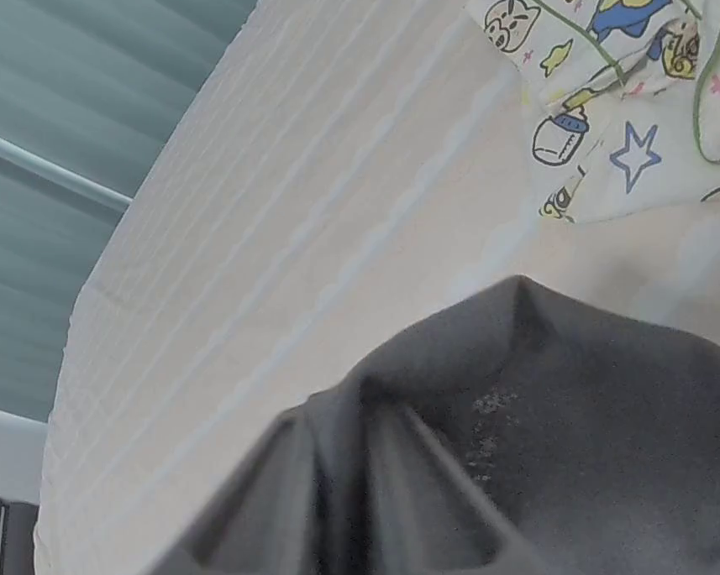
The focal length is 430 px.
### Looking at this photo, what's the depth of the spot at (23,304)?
Roughly 1.531 m

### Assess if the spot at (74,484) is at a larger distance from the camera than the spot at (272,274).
Yep

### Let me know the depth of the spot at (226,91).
Roughly 0.704 m

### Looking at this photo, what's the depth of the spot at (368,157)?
Roughly 0.324 m

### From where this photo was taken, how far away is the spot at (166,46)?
Roughly 1.070 m

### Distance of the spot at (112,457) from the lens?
Roughly 0.550 m

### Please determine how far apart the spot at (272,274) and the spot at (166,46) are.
Roughly 1.090 m

